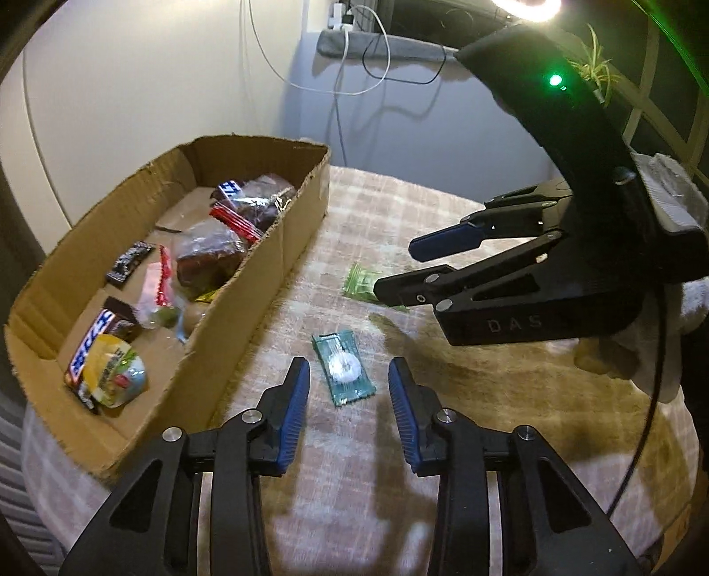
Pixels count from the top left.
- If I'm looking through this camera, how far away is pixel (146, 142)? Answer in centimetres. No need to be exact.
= 21
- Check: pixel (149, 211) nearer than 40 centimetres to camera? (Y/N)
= Y
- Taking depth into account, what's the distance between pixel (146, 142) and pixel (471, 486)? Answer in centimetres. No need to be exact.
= 38
